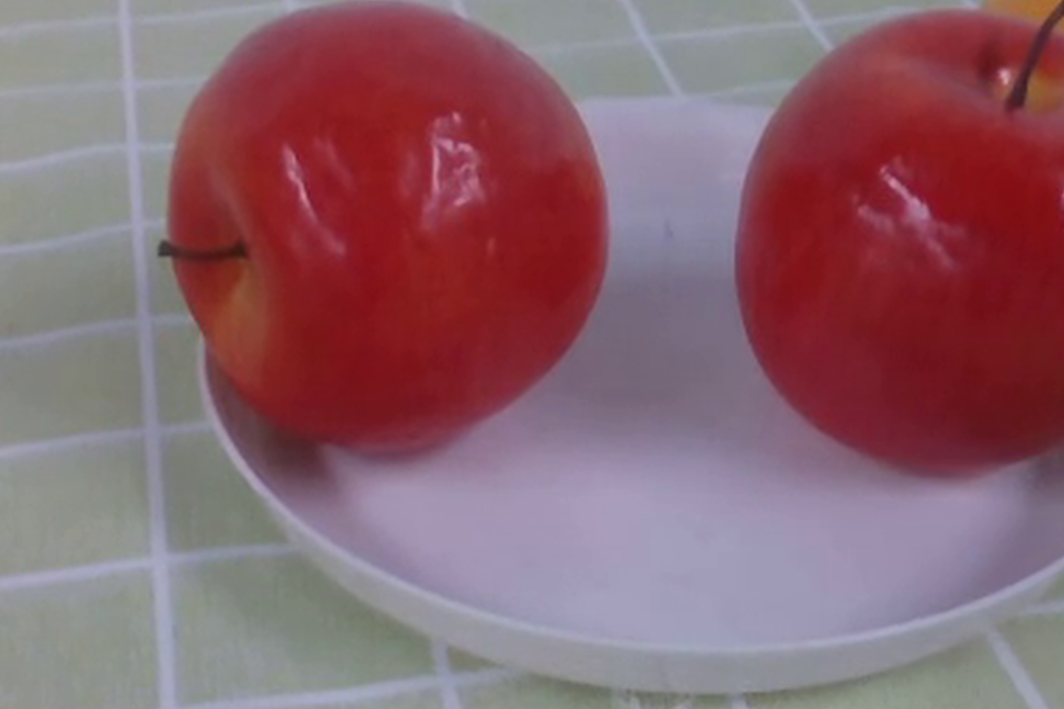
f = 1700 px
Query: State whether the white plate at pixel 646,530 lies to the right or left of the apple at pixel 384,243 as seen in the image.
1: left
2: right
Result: 2
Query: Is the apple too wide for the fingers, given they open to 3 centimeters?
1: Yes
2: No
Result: 1
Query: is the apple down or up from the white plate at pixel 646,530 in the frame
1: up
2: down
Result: 1
